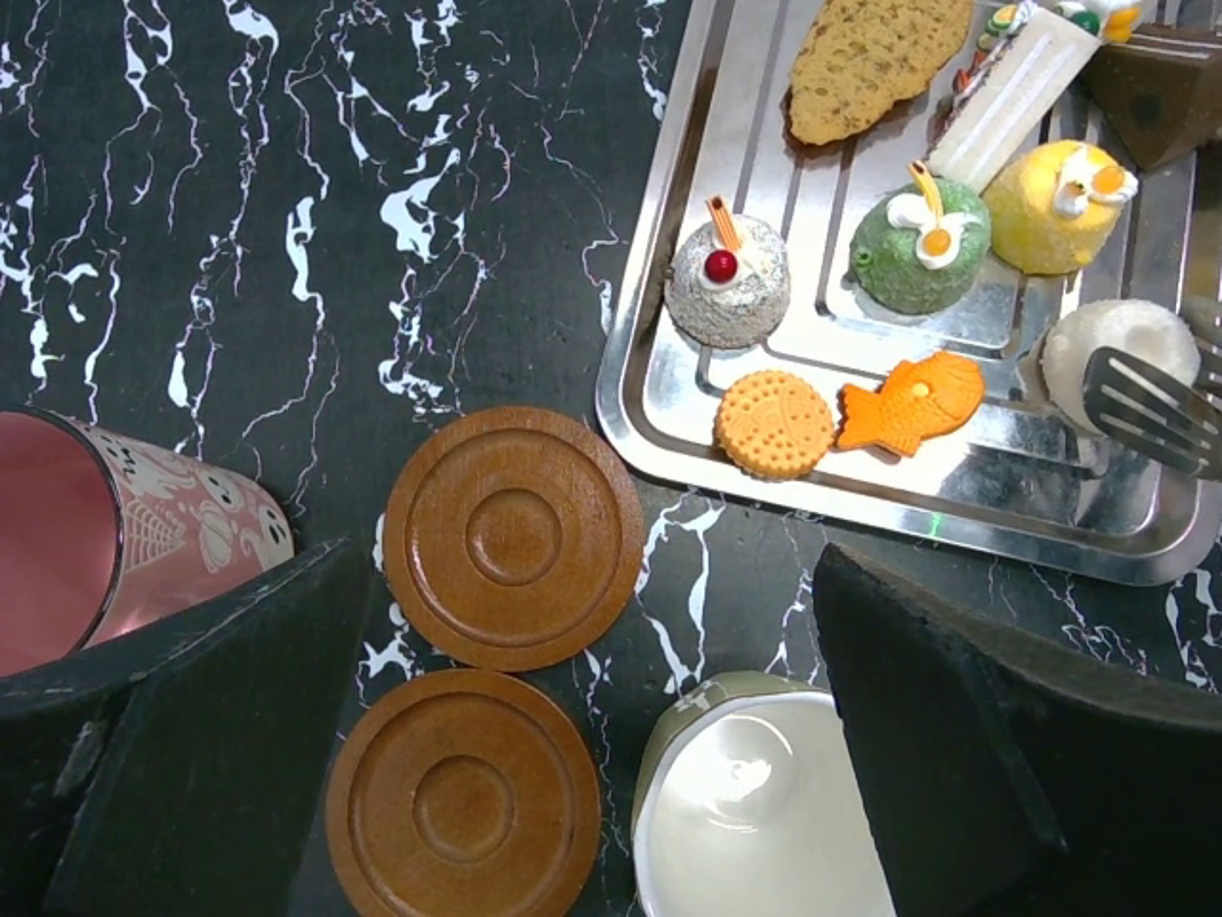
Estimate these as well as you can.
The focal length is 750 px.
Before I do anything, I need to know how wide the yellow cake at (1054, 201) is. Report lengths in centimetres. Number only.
5.0
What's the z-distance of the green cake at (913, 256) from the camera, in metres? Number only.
0.302
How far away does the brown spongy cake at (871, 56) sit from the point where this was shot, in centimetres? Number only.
32.9
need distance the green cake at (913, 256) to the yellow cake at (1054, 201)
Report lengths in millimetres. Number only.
63
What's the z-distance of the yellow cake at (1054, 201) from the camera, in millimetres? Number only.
302
